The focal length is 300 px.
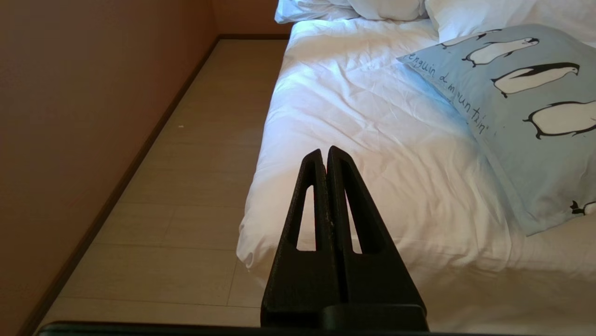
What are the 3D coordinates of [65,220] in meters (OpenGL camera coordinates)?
(-0.812, -0.177, -1.023)

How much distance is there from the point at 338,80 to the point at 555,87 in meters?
0.449

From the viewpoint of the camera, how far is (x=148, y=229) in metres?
1.161

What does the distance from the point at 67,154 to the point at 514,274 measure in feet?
4.239

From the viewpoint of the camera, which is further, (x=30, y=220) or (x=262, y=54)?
(x=262, y=54)

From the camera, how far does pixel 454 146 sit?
59.2 centimetres

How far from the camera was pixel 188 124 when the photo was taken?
1.638 meters

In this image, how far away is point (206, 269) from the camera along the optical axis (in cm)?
103.8

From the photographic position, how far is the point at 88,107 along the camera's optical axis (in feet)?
3.641

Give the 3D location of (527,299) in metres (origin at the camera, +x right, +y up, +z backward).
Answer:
(0.390, -0.221, -0.502)

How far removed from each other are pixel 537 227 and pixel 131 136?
1.484 m

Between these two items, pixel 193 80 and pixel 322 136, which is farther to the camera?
pixel 193 80

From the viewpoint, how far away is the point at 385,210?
1.616 ft

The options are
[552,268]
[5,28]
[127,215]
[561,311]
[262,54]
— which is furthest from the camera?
[262,54]

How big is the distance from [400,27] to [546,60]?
1.987 ft

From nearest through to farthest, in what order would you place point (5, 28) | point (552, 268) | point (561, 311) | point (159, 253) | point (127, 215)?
point (552, 268) → point (561, 311) → point (5, 28) → point (159, 253) → point (127, 215)

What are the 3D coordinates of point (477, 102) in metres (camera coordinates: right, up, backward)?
(0.341, 0.129, -0.567)

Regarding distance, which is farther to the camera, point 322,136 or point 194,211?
point 194,211

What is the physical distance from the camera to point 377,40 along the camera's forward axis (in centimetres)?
97.7

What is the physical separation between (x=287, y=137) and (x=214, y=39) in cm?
210.9

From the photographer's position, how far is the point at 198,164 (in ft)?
4.646

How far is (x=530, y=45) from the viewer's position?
22.88 inches

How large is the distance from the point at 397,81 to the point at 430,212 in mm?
424
